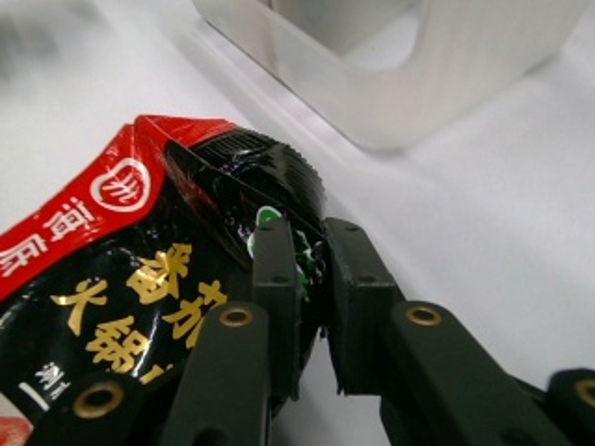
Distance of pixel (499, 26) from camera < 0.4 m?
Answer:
Yes.
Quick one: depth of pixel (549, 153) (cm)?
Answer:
18.2 cm.
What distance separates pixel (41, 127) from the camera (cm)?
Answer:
25.3 cm.
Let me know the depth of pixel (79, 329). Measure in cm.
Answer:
11.2 cm.
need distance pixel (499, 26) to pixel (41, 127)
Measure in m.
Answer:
0.263 m.
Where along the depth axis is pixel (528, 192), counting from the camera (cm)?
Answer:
17.3 cm.
